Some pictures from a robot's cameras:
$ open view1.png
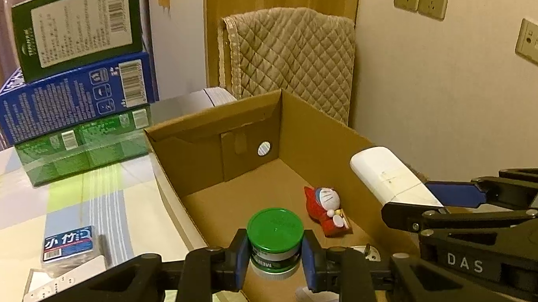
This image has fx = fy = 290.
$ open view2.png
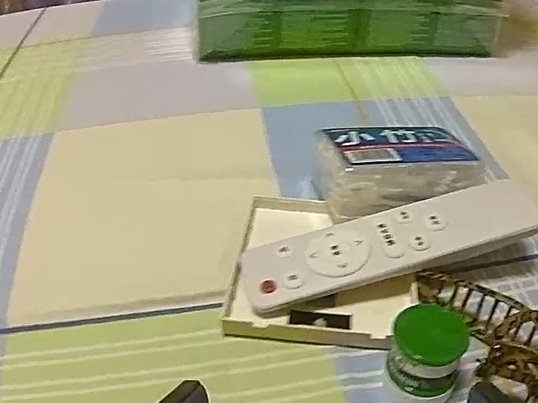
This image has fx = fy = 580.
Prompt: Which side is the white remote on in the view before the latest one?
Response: left

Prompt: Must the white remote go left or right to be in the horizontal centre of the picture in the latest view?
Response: left

